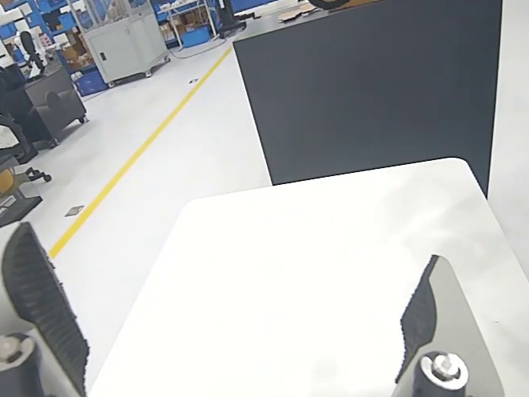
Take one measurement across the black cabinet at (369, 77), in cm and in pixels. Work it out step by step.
Actual size ≈ 75.0 cm
Edge pixels: (241, 72), (497, 83)
Size in pixels = √((497 − 241)² + (83 − 72)²) = 256 px
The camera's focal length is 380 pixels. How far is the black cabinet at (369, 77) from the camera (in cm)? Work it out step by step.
Depth = focal length × actual size / size in pixels = 380 × 75.0 / 256 = 111.3 cm
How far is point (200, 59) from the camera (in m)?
5.626
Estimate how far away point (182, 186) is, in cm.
253.1
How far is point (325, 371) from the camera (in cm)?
46.9
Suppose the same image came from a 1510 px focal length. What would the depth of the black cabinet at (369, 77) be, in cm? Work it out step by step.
Depth = focal length × actual size / size in pixels = 1510 × 75.0 / 256 = 442.4 cm
